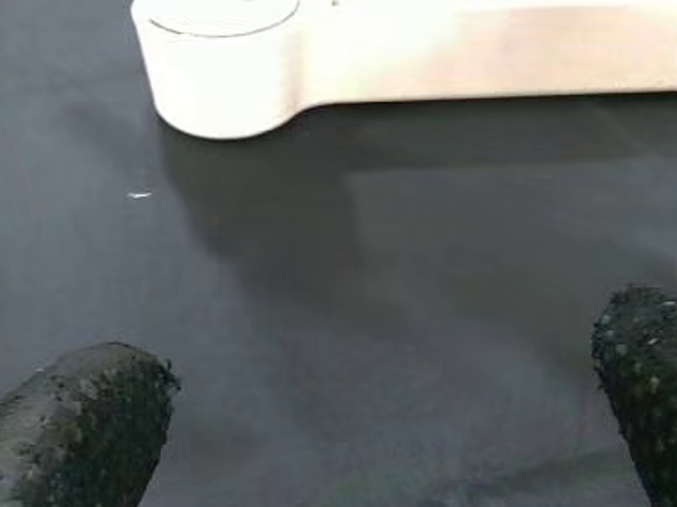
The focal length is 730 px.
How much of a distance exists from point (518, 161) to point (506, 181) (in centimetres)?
1.2

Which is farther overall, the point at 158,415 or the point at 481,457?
the point at 481,457

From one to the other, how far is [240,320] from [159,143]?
0.091 meters

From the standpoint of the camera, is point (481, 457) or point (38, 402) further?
point (481, 457)

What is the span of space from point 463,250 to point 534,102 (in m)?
0.090

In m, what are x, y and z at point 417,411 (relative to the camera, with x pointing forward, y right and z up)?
(0.195, 0.021, -0.043)

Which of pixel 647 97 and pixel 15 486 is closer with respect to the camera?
pixel 15 486

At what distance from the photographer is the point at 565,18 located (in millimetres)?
262

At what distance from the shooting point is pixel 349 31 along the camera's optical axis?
0.857 feet

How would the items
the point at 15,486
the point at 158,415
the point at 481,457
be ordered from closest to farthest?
the point at 15,486
the point at 158,415
the point at 481,457

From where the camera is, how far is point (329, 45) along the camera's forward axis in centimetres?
26.4

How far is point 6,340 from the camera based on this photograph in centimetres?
20.8

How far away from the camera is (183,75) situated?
25.6 centimetres

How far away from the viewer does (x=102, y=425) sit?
7.5 centimetres

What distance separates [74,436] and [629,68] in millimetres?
264

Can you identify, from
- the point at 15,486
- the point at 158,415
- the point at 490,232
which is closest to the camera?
the point at 15,486

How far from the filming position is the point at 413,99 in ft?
0.947

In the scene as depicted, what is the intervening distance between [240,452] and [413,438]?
1.79 inches

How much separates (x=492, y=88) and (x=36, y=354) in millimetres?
187

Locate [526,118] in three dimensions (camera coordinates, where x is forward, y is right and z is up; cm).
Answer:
(28.5, 7.2, 5.2)

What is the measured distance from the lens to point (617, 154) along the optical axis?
27.2 cm

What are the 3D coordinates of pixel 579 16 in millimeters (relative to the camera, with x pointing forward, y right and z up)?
(262, 85, 83)

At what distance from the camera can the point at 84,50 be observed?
31.6 centimetres
